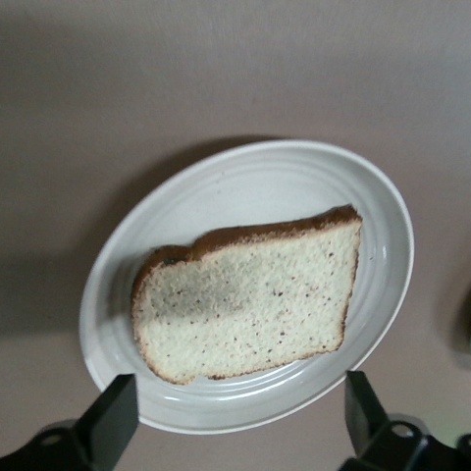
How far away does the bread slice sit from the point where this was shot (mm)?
Looks like 226 mm.

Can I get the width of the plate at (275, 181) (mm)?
Close to 194 mm.

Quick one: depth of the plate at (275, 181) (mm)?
Somewhere near 208 mm.

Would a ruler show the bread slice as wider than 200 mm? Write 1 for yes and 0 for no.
0

